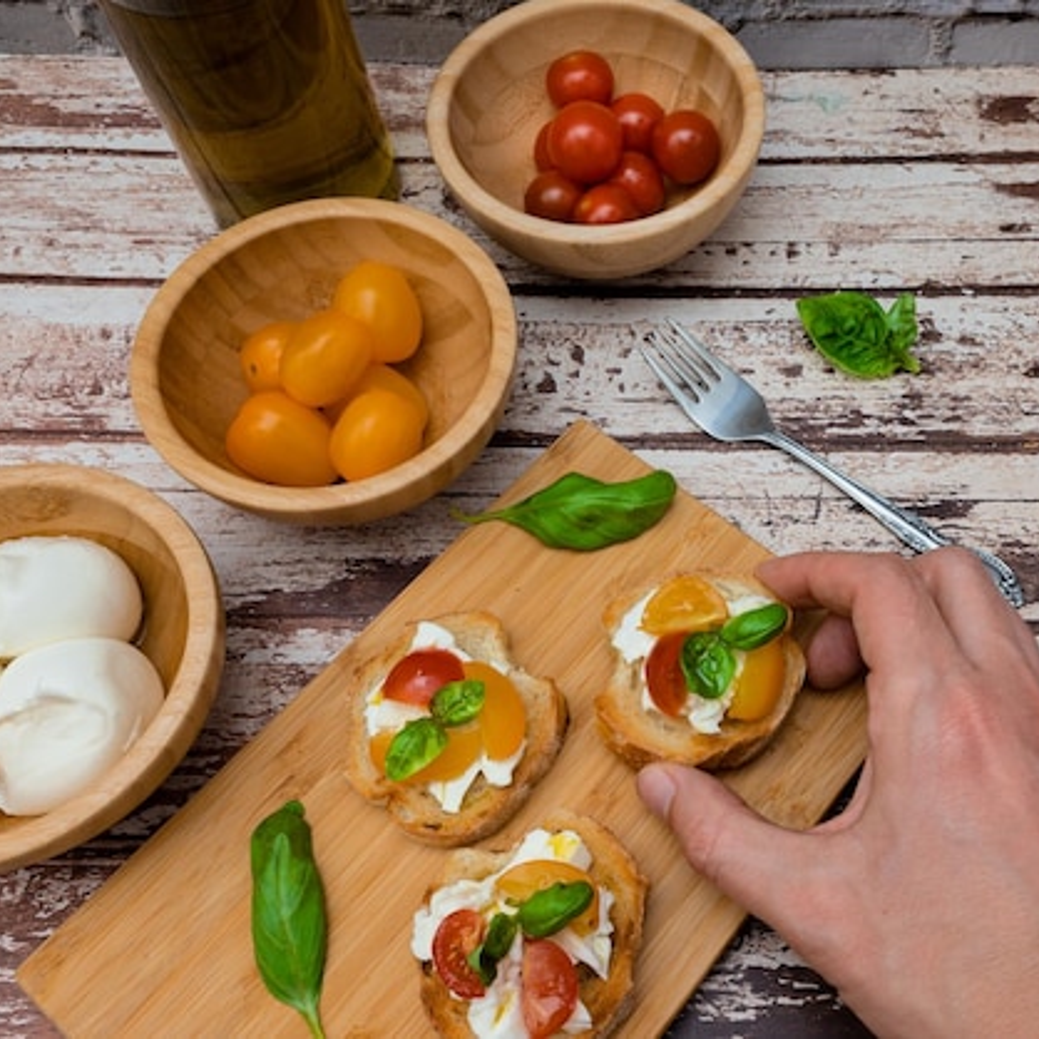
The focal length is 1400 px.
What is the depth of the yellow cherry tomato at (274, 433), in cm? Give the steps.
Edge pixels: (225, 439), (329, 439)
Physical size ≈ 3.7 cm
Size in the image = 329 − 225 = 104 px
Distance = focal length × physical size ÷ size in the image = 1400 × 3.7 ÷ 104 = 49.8 cm
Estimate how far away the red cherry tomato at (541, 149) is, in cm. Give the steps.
Edge pixels: (543, 123), (543, 172)
Physical size ≈ 2.1 cm
Size in the image = 172 − 123 = 49 px
Distance = focal length × physical size ÷ size in the image = 1400 × 2.1 ÷ 49 = 60.0 cm
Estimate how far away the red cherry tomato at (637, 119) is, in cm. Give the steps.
Edge pixels: (638, 93), (638, 151)
Physical size ≈ 2.4 cm
Size in the image = 151 − 93 = 58 px
Distance = focal length × physical size ÷ size in the image = 1400 × 2.4 ÷ 58 = 57.9 cm
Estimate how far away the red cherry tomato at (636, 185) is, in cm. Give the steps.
Edge pixels: (621, 158), (664, 206)
Physical size ≈ 2.6 cm
Size in the image = √((664 − 621)² + (206 − 158)²) = 64 px
Distance = focal length × physical size ÷ size in the image = 1400 × 2.6 ÷ 64 = 56.9 cm
